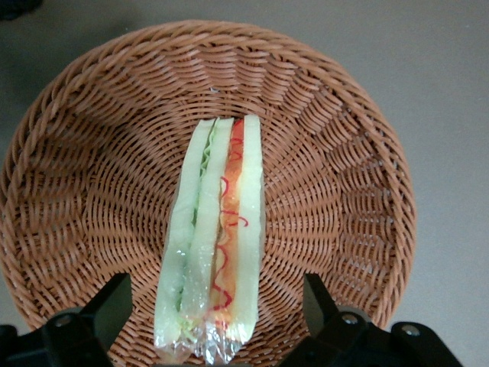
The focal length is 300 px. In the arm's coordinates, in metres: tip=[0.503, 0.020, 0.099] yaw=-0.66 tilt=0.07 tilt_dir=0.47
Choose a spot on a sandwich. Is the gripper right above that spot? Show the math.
Sandwich: at (218, 229)
Where the gripper would land: (224, 282)
Gap right in the image ≈ -0.003 m
Gap up in the image ≈ 0.030 m
Image right, in the arm's axes = (cos(yaw), sin(yaw)) = (cos(-0.66), sin(-0.66)) = (0.790, -0.613)
Image up, in the arm's axes = (-sin(yaw), cos(yaw)) = (0.613, 0.790)
Move = gap right × image right + gap up × image up = -0.003 × (0.790, -0.613) + 0.030 × (0.613, 0.790) = (0.016, 0.026) m
New position = tip + move = (0.503, 0.020) + (0.016, 0.026) = (0.519, 0.046) m
Distance to move = √(0.016² + 0.026²) = 0.031 m
Lined up (within 0.02 m)? 0.031 ≥ 0.02, so no
